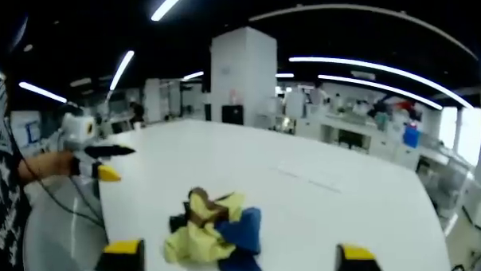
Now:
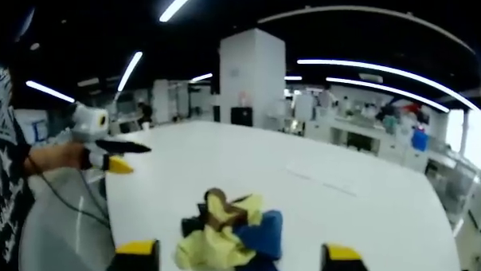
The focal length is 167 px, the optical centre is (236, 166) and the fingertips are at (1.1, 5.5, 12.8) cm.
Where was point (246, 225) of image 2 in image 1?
[227, 222]
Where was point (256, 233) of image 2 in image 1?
[235, 228]
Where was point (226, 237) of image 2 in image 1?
[208, 232]
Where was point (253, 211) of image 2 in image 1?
[235, 208]
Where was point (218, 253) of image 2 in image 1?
[200, 248]
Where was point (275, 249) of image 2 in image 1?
[253, 243]
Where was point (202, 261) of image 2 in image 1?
[187, 254]
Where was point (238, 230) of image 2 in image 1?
[219, 226]
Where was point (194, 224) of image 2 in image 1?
[180, 221]
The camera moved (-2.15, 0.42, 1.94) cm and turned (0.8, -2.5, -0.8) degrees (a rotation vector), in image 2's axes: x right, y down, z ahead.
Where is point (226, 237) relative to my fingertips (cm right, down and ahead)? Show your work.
Same point in image 1: (208, 232)
Lens distortion: too large to triangulate
Estimated depth ≈ 23.9 cm
Right of the camera ≈ -1.6 cm
Down from the camera ≈ 10.8 cm
Offset = (right, down, depth) - fingertips = (-1.6, 10.8, 23.9) - (1.1, 5.5, 12.8) = (-2.7, 5.3, 11.1) cm
Between the fingers? no
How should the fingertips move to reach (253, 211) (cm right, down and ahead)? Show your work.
Same point in image 1: (235, 208)
Lens distortion: too large to triangulate
Estimated depth ≈ 29.7 cm
Right of the camera ≈ 3.1 cm
Down from the camera ≈ 8.2 cm
Offset = (right, down, depth) - fingertips = (3.1, 8.2, 29.7) - (1.1, 5.5, 12.8) = (2.0, 2.7, 16.9) cm
Between the fingers? no
